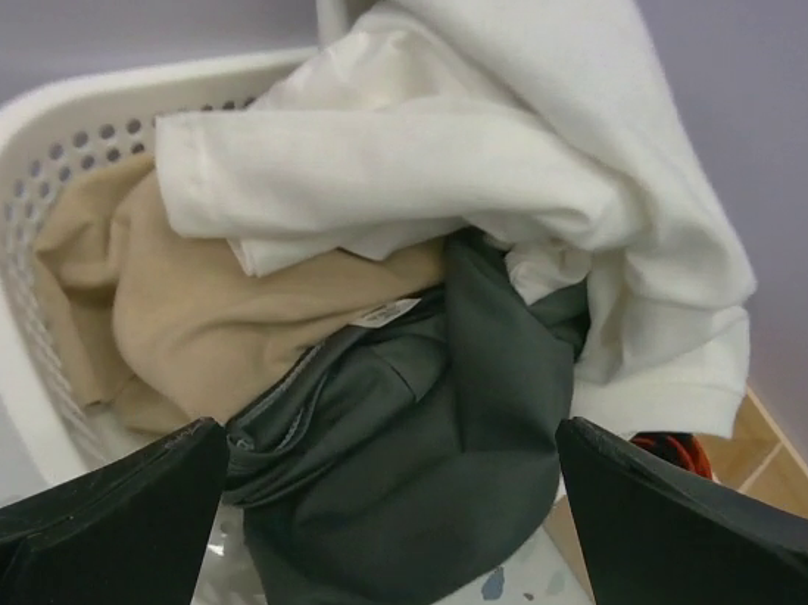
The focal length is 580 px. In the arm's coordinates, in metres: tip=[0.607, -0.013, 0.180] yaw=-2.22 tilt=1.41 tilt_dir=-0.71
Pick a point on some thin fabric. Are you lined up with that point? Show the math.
Thin fabric: pixel (515, 118)
Where the gripper would land, going straight down: (314, 514)
Error right in the picture ≈ 0.035 m
Error up in the picture ≈ 0.107 m
Picture right, in the arm's axes = (cos(yaw), sin(yaw)) = (cos(-2.22), sin(-2.22)) = (-0.605, -0.797)
Picture up, in the arm's axes = (-sin(yaw), cos(yaw)) = (0.797, -0.605)
Move = error right · picture right + error up · picture up = 0.035 · (-0.605, -0.797) + 0.107 · (0.797, -0.605) = (0.064, -0.093) m
Goal = tip + move = (0.607, -0.013) + (0.064, -0.093) = (0.671, -0.106) m
Length of the move = √(0.064² + (-0.093)²) = 0.113 m
Lined up (within 0.02 m)? 0.113 ≥ 0.02, so no
